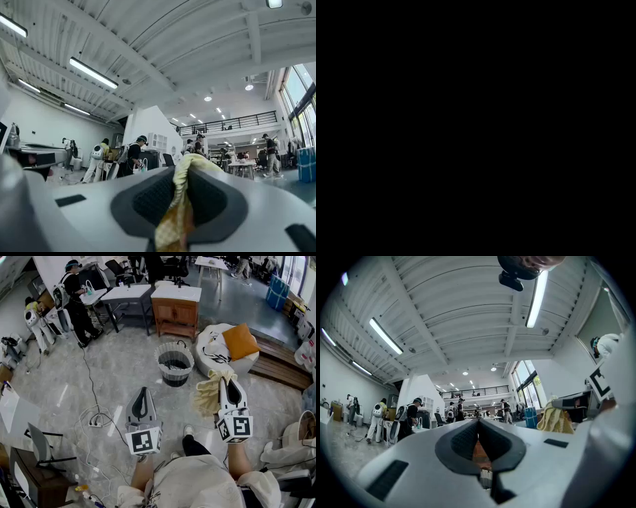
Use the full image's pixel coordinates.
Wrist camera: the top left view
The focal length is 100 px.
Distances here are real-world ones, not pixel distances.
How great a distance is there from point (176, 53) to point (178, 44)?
1.079 ft

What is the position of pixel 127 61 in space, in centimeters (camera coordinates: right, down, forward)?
(-71.5, -135.8, 199.5)

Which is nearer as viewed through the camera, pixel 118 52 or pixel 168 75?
pixel 118 52

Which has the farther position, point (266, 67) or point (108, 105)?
point (108, 105)

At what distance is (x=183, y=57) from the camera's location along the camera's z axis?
1700 millimetres

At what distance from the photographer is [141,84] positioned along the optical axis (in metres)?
2.71

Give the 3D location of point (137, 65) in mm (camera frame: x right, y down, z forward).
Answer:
(-429, -1165, 1850)

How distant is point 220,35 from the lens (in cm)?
106.8

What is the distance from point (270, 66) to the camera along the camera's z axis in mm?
957

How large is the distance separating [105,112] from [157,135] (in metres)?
2.77

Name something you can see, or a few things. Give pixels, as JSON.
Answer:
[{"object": "cloth", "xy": [175, 215]}]

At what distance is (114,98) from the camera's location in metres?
3.48

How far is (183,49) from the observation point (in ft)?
4.99

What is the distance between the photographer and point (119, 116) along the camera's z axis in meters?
4.82

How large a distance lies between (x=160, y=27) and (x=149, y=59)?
0.72 metres

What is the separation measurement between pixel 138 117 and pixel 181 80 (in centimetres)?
196.9

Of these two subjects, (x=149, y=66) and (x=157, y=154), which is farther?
(x=157, y=154)

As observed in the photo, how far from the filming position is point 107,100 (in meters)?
3.94
